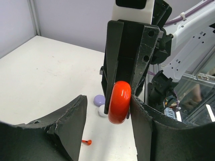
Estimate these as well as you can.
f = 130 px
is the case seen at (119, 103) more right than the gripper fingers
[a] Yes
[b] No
a
